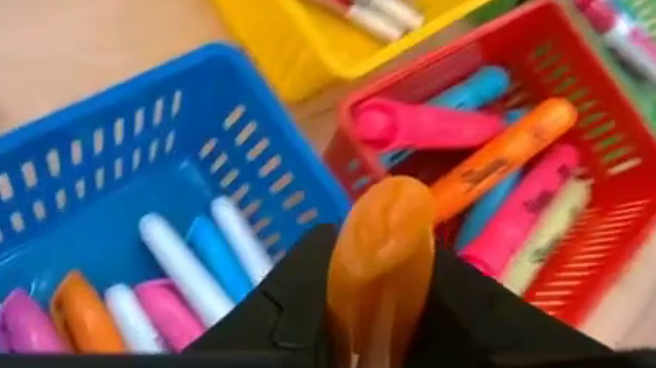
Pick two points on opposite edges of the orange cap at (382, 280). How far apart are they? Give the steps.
Actual size ≈ 1.5 cm
Edges: (329, 267), (428, 292)
Size in the image = √((428 − 329)² + (292 − 267)²) = 102 px
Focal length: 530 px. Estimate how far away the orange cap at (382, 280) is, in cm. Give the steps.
Depth = focal length × actual size / size in the image = 530 × 1.5 / 102 = 7.8 cm
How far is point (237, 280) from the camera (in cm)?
18.7
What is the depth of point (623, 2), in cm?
33.3
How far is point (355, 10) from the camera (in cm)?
26.4
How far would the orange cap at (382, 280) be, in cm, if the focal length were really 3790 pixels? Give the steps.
Depth = focal length × actual size / size in the image = 3790 × 1.5 / 102 = 55.7 cm
